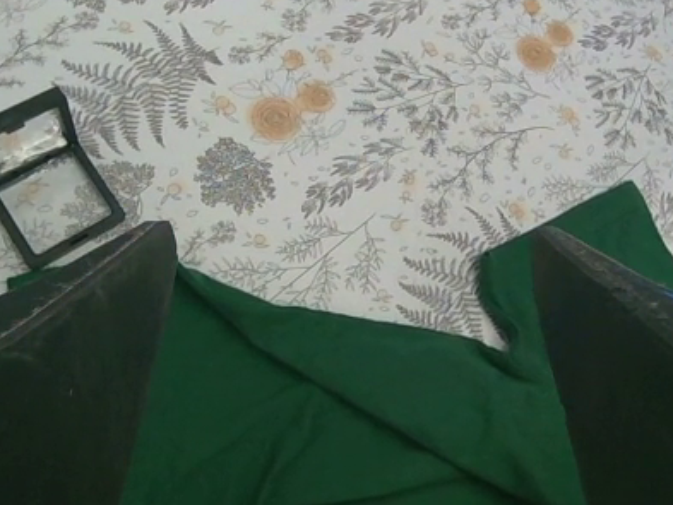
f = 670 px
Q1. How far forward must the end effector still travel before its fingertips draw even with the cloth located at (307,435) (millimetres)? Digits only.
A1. 59

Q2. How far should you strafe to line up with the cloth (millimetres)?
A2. 31 left

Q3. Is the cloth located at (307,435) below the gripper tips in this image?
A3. yes

